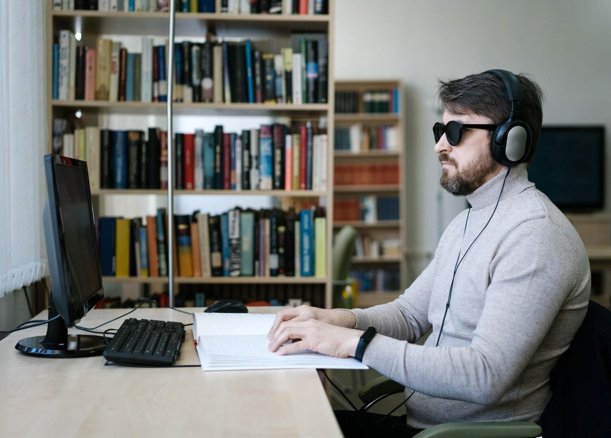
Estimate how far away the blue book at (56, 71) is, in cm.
248.6
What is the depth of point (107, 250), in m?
2.561
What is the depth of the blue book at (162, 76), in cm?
258.4
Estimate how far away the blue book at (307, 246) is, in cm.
260.9
